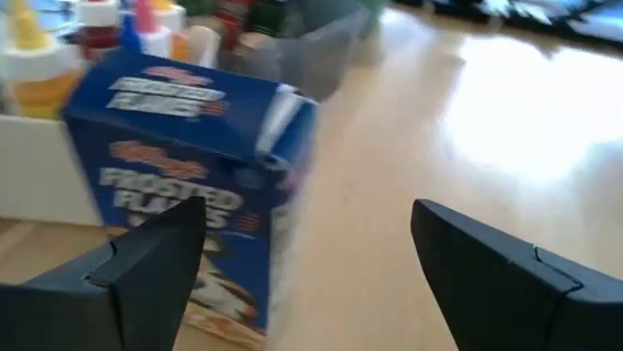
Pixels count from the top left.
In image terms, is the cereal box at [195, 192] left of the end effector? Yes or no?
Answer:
yes
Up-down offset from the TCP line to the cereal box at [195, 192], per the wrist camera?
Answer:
up: 0.2 in
